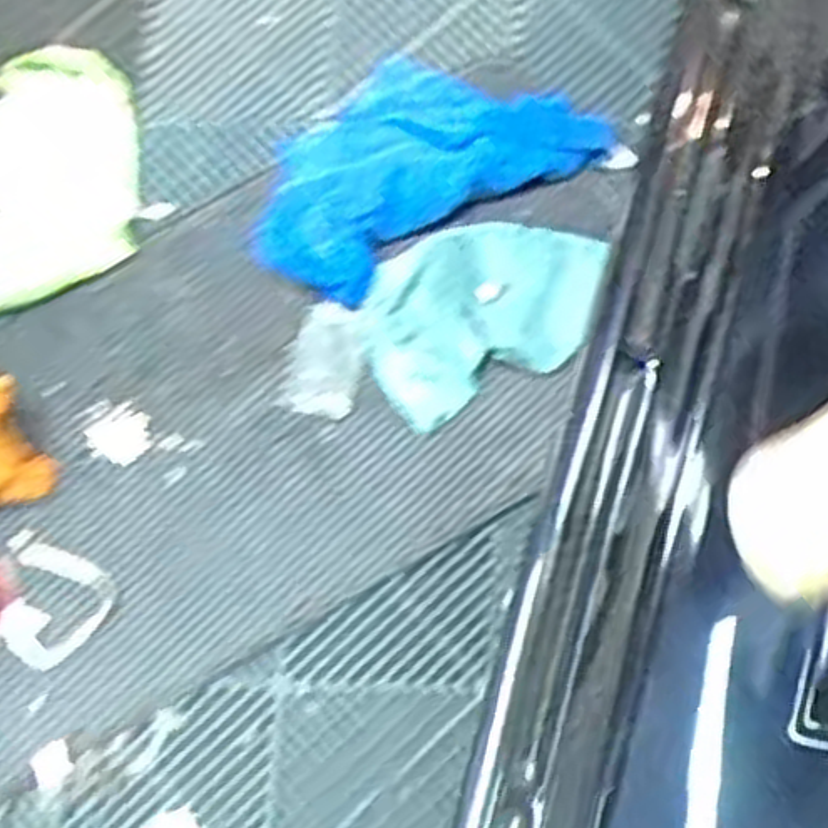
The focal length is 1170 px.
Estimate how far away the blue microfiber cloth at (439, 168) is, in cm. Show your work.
Opposite edges: (262, 266), (561, 96)
Physical span ≈ 34.4 cm
Apparent span = √((561 − 262)² + (266 − 96)²) = 344 px
Distance from the camera = focal length × physical span / apparent span = 1170 × 34.4 / 344 = 117.0 cm
